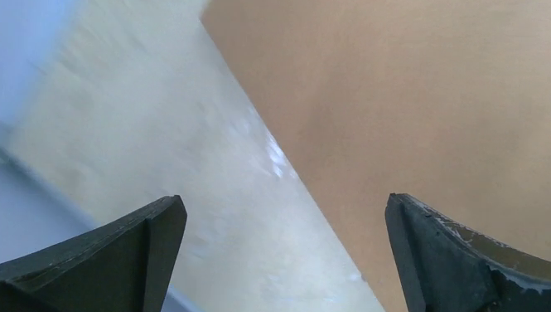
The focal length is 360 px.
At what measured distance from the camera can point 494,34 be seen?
20.1cm

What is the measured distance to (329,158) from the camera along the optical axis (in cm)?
29.0

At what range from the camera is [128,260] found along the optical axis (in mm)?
110

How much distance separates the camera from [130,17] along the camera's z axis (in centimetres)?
45.3

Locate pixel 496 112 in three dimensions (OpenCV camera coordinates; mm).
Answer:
(137, -27, 207)

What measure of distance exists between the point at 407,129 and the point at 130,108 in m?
0.345

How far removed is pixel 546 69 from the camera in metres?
0.187

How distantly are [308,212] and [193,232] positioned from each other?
142 mm

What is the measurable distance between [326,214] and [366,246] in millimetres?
41

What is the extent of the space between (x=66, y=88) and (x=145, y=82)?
12.0 cm

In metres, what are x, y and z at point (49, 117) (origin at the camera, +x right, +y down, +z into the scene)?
(-0.299, -0.052, 0.494)

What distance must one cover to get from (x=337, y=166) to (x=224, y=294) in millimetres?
227

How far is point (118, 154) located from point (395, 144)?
0.351 meters

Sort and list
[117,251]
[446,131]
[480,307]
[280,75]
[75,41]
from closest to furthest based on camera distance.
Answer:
[480,307], [117,251], [446,131], [280,75], [75,41]

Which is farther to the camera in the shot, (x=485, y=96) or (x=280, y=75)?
(x=280, y=75)

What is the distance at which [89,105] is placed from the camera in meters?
0.473

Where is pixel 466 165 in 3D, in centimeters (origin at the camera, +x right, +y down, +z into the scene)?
(12.5, 0.6, 22.3)

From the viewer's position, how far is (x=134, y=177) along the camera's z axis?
0.453 metres

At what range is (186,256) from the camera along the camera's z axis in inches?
17.06

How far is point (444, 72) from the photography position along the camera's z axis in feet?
0.732

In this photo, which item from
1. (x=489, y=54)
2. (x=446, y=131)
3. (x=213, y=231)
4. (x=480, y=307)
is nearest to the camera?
(x=480, y=307)

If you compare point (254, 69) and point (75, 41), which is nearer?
point (254, 69)

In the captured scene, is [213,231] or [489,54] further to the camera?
[213,231]
